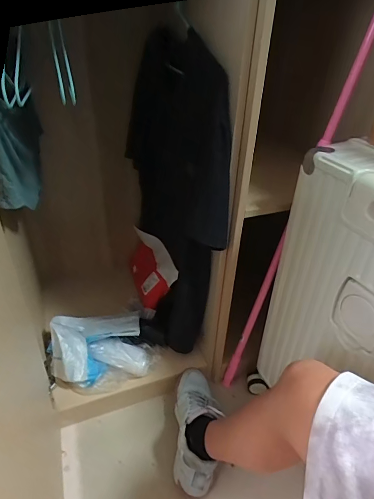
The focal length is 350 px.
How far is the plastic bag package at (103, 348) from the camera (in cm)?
96.1
